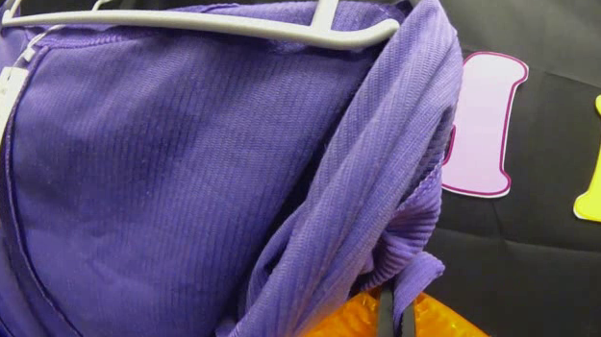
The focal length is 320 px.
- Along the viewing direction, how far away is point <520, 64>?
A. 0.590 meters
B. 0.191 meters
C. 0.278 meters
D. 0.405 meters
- D
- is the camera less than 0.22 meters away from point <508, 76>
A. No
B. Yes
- A
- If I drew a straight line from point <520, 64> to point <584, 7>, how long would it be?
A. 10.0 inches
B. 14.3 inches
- A
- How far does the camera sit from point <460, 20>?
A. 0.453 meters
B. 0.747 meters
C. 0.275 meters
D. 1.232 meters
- A
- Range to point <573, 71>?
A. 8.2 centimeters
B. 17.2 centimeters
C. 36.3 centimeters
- C
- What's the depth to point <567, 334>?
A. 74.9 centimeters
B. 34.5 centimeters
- B
